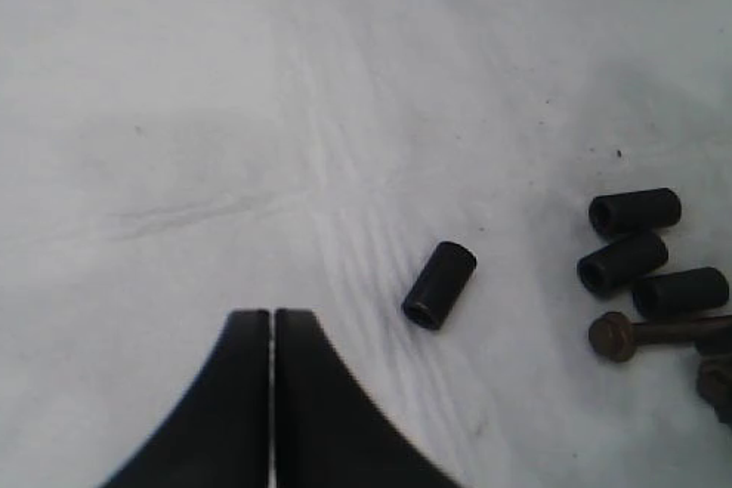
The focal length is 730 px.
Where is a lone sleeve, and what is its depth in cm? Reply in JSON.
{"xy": [439, 284], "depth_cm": 29.1}
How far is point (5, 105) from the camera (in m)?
0.318
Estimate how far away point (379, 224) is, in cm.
31.5
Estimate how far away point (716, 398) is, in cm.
29.3
